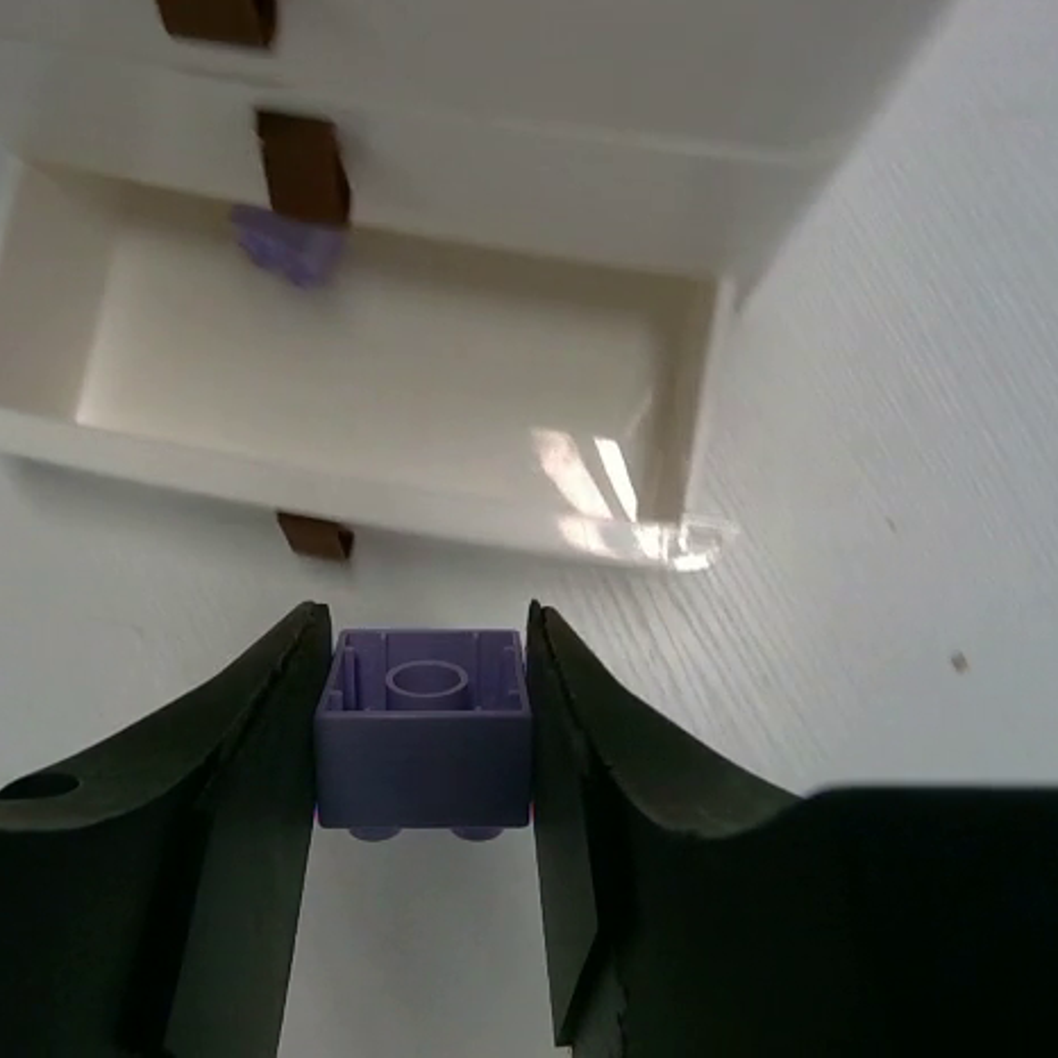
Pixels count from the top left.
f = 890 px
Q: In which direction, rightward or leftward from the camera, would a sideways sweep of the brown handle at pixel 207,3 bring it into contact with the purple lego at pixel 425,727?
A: rightward
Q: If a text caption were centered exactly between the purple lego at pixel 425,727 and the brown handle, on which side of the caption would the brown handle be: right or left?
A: left
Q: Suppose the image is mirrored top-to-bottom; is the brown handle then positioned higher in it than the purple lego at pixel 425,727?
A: no
